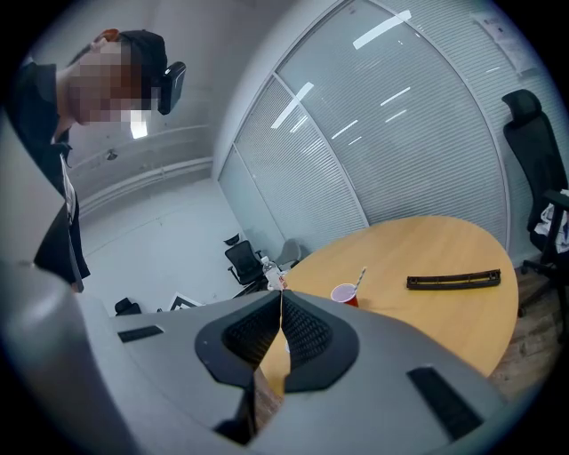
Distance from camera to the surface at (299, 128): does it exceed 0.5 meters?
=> Yes
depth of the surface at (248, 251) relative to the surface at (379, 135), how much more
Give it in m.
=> Around 1.90 meters
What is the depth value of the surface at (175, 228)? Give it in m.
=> Around 2.14 meters
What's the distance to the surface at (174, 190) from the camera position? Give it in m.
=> Around 2.24 meters
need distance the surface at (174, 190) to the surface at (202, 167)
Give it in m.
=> Around 0.74 meters
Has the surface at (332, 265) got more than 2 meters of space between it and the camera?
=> No
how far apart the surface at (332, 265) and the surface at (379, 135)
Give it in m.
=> Around 0.89 meters
